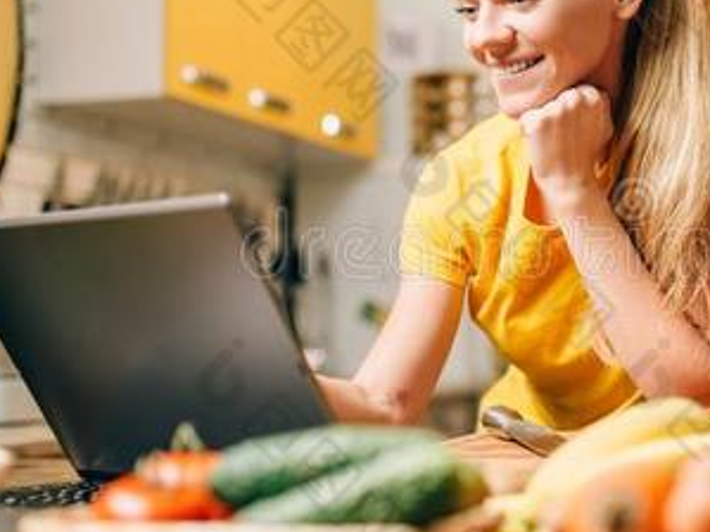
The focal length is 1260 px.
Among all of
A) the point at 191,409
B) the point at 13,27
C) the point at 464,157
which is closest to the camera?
the point at 191,409

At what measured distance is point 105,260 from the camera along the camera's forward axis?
900 mm

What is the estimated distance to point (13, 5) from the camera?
3.05 m

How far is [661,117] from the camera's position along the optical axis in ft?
4.69

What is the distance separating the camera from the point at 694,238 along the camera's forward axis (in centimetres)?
138

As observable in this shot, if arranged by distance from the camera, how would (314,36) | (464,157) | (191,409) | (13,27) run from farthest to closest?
(314,36), (13,27), (464,157), (191,409)

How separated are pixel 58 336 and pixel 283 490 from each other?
1.30 ft

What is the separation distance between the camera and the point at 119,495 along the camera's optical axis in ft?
2.26

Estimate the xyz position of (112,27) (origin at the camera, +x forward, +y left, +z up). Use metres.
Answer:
(3.09, 0.58, 0.58)

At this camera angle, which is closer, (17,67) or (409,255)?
(409,255)

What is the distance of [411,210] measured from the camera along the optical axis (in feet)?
5.11

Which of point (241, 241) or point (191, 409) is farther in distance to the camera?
point (191, 409)

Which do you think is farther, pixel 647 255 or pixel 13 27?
pixel 13 27

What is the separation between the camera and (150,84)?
10.0 feet

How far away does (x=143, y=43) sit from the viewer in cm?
306

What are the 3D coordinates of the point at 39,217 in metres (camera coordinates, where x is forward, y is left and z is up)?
(0.95, 0.23, 0.04)

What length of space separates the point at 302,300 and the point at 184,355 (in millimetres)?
3533

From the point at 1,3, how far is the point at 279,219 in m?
1.60

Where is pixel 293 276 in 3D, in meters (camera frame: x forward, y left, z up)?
(4.43, 0.21, -0.04)

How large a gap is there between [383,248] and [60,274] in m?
3.54

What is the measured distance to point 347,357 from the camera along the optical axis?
14.7 feet

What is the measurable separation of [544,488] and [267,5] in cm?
285

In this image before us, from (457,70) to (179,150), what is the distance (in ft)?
3.64
